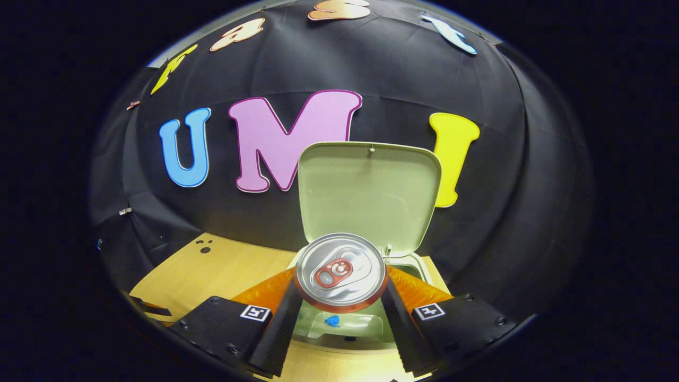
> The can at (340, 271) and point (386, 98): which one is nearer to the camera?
For the can at (340, 271) versus point (386, 98), closer to the camera is the can at (340, 271).
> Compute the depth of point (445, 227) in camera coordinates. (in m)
The estimated depth of point (445, 227) from the camera is 0.480m.
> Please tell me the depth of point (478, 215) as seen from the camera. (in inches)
Point (478, 215) appears at a camera distance of 17.5in.
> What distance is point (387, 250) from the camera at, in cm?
Seen from the camera, point (387, 250) lies at a depth of 24.5cm.
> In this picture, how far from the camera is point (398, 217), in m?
From where the picture was taken, point (398, 217) is about 0.225m away.
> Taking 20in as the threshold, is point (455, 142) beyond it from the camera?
no
